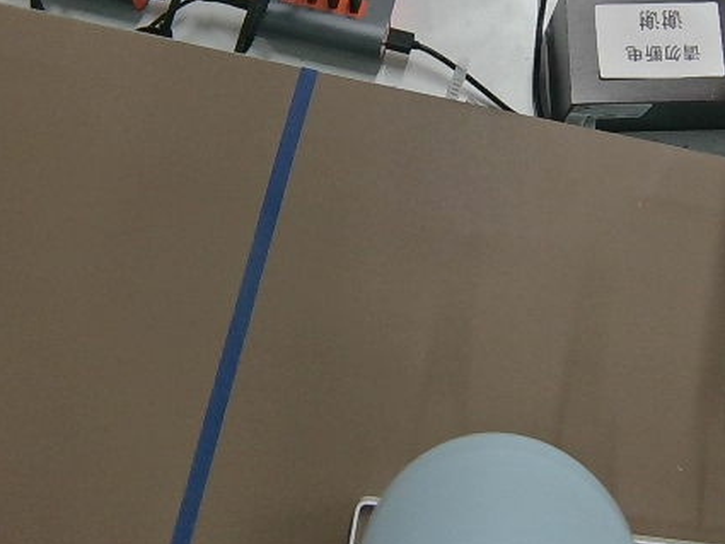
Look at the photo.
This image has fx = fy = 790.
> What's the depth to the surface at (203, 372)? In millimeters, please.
It's roughly 438mm from the lens.
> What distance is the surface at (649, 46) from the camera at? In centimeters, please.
About 47.5cm.
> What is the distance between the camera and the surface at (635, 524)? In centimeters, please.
The depth is 41.6cm.
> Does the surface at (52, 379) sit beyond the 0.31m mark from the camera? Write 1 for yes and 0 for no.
1
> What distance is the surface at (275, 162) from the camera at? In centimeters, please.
Approximately 44.7cm.
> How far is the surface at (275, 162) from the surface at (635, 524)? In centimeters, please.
Close to 27.7cm.
